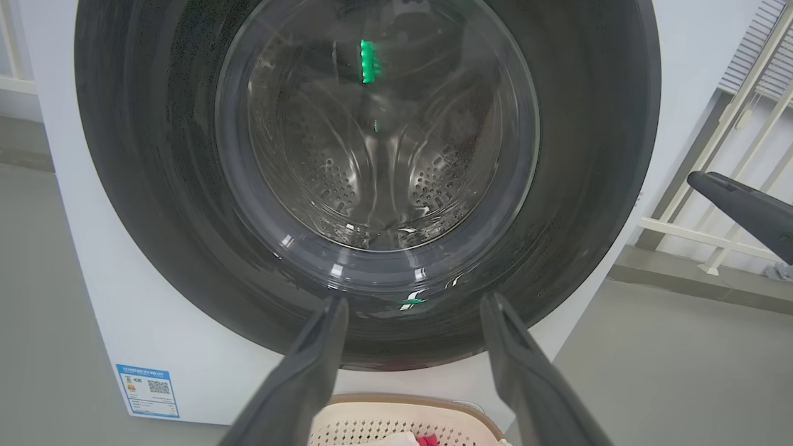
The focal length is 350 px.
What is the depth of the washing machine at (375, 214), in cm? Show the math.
True span: about 55.6 cm
Endpoints: (67, 214), (630, 214)
Apparent span = 630 - 67 = 563 px
Depth = focal length * true span / apparent span = 350 * 55.6 / 563 = 34.6 cm
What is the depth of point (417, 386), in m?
0.495
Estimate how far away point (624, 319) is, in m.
1.130
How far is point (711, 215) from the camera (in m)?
1.275
